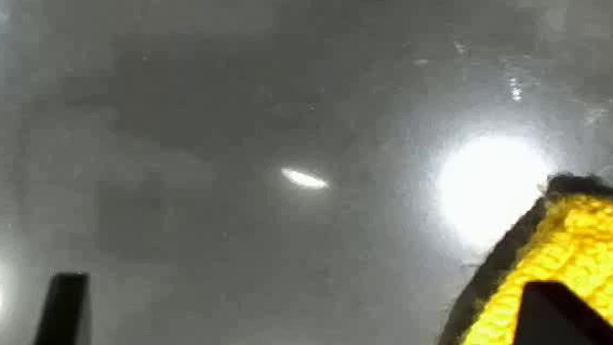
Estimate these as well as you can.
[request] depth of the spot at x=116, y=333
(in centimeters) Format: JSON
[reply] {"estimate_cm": 43.1}
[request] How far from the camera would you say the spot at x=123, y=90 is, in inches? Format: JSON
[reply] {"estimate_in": 15.2}
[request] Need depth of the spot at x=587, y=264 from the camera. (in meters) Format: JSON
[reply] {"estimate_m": 0.374}
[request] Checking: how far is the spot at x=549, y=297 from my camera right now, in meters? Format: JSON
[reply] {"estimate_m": 0.158}
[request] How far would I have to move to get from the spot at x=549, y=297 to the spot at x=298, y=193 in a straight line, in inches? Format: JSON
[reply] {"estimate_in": 9.6}
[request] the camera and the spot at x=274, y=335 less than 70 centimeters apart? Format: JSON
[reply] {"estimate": true}
